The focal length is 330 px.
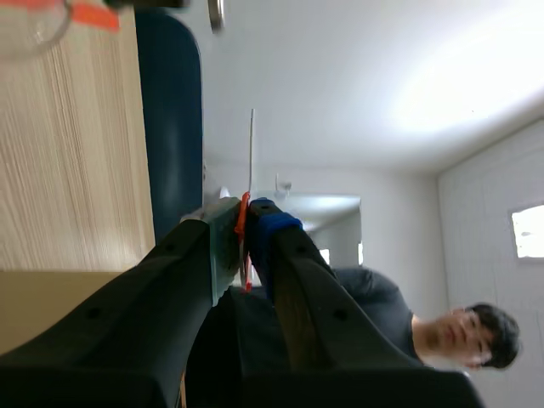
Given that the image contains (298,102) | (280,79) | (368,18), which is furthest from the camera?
(298,102)

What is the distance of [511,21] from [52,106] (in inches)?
67.18

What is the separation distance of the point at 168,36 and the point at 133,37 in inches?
3.42

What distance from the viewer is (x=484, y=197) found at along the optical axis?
2.51m

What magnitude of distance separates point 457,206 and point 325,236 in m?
1.37

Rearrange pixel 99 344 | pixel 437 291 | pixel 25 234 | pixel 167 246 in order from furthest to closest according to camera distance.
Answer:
pixel 437 291
pixel 25 234
pixel 167 246
pixel 99 344

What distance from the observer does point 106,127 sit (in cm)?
37.3

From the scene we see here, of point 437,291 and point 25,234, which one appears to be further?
point 437,291

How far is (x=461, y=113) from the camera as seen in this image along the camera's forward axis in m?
2.04

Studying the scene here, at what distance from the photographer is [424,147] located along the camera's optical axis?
2541 mm

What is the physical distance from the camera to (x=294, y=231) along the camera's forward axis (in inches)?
3.90

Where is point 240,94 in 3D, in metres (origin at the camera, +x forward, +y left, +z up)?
(1.890, 0.205, 0.611)

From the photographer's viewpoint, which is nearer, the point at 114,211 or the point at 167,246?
the point at 167,246

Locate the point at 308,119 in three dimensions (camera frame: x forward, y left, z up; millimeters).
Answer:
(2156, -202, 536)

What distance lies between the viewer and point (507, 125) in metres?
2.17

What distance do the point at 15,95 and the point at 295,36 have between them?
1409 mm

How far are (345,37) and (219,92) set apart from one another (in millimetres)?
762

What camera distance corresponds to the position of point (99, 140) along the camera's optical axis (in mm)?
355

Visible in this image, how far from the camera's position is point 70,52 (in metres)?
0.29

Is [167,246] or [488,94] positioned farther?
[488,94]

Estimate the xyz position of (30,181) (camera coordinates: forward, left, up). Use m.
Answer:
(0.245, 0.184, 0.015)

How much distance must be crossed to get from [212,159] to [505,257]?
7.674ft

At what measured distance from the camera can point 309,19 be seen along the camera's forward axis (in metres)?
1.35
